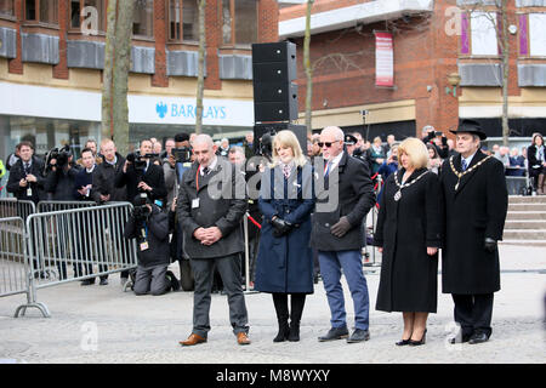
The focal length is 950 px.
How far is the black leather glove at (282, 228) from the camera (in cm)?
941.4
